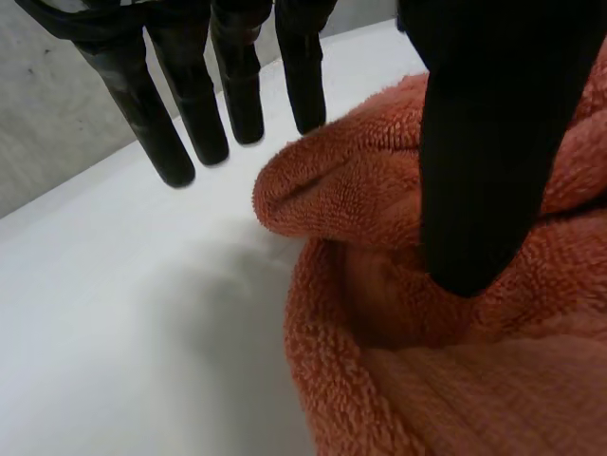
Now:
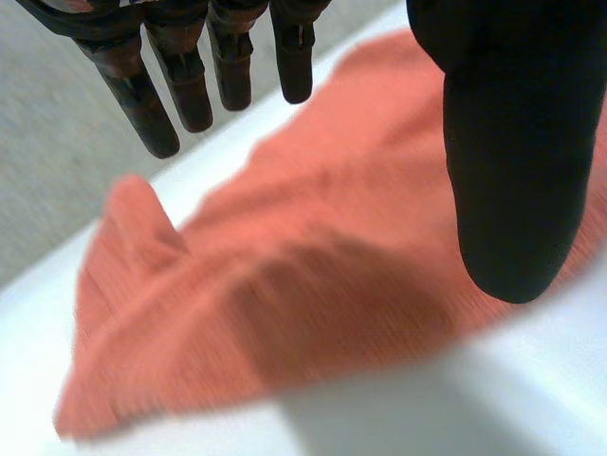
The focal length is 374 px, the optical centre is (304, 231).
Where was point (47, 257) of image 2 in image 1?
out of view
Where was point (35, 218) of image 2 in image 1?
out of view
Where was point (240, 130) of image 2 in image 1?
[85, 184]
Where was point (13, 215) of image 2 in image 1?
out of view
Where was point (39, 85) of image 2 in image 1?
out of view
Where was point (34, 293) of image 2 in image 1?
out of view
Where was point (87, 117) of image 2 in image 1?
out of view
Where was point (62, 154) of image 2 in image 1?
out of view
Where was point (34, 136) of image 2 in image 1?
out of view
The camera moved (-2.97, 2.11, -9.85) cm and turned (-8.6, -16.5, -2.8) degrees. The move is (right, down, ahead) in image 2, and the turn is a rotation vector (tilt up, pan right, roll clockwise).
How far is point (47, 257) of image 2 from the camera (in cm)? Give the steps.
In image 1: out of view, so can't triangulate
Estimated depth ≈ 65.4 cm
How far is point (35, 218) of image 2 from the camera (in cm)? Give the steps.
In image 1: out of view, so can't triangulate
Estimated depth ≈ 64.0 cm
